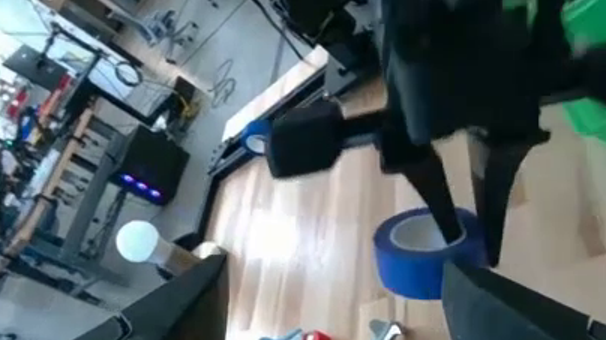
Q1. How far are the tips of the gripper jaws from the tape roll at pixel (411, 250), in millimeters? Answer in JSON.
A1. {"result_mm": 155}

